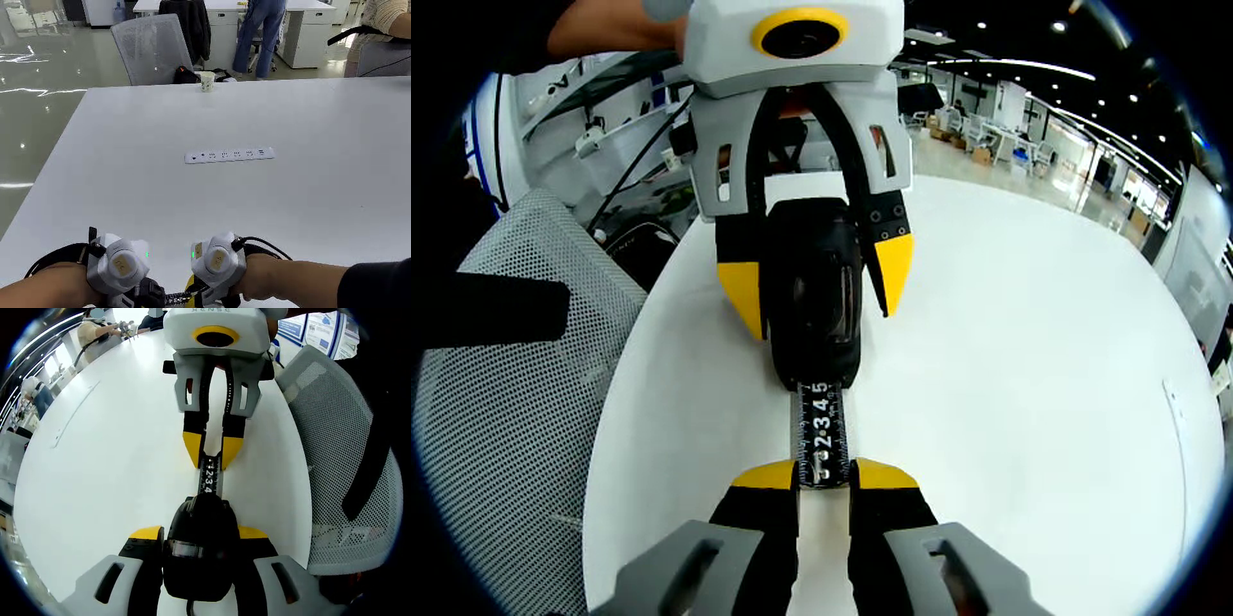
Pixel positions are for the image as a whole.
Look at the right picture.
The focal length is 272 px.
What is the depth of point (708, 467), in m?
0.127
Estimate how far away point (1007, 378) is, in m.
0.154
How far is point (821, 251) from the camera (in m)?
0.110
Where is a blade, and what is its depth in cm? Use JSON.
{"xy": [822, 431], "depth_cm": 12.5}
